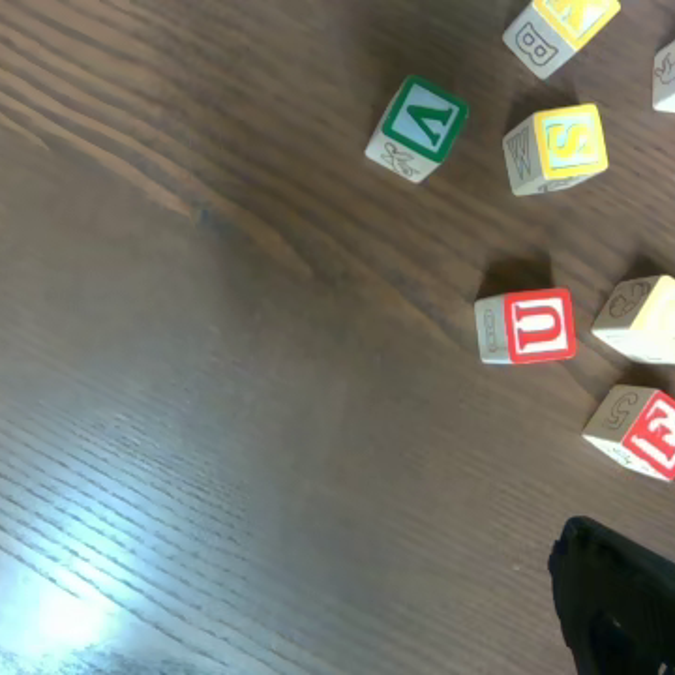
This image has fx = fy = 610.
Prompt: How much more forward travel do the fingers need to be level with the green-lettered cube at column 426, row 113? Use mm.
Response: Approx. 205 mm.

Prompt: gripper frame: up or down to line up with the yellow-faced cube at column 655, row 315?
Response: The gripper should go down.

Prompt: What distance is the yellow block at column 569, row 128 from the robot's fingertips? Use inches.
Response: My estimate: 9.9 in.

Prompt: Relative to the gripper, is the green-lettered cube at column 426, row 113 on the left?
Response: nope

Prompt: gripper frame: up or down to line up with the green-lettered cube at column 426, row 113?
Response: Shift up.

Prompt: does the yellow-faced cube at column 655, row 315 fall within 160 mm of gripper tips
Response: nope

